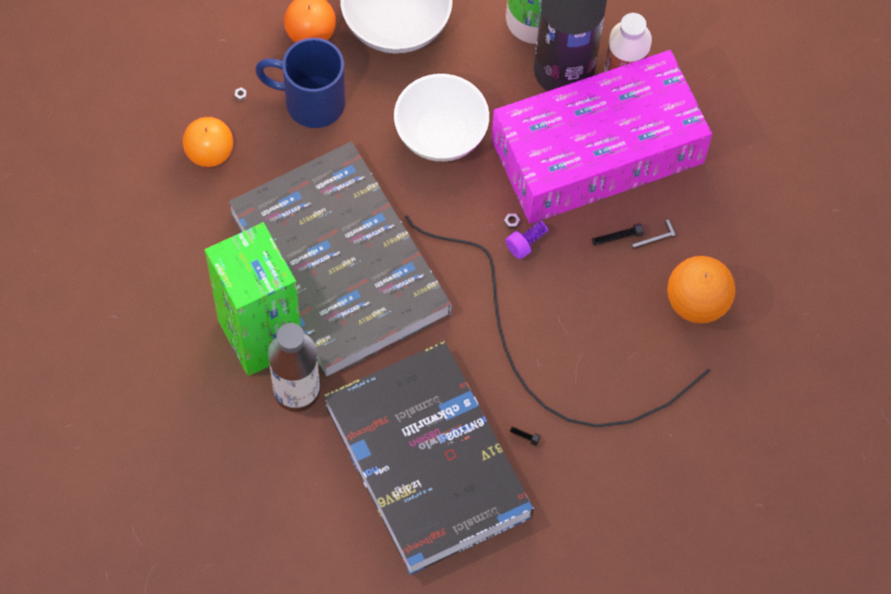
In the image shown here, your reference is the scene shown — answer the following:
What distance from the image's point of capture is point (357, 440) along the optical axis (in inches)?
99.30

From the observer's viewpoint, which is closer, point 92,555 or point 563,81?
point 92,555

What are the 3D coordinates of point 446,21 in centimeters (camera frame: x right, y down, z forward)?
(0.2, -33.8, 273.3)

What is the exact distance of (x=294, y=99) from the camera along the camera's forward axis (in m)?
2.669

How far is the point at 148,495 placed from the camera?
252.8 cm

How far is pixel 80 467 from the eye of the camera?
2.540m

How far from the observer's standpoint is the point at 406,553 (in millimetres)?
2471

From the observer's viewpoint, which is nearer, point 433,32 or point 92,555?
point 92,555

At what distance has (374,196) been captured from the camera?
2.648 meters

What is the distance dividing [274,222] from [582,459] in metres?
0.459

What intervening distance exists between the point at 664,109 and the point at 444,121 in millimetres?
271

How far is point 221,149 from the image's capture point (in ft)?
8.717

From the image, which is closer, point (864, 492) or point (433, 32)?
point (864, 492)

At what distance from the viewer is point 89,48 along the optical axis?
9.044 feet

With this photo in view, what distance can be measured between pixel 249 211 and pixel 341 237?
0.114m

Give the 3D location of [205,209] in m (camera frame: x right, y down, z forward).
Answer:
(-0.288, -0.105, 2.673)

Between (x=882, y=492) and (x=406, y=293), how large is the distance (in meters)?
0.593
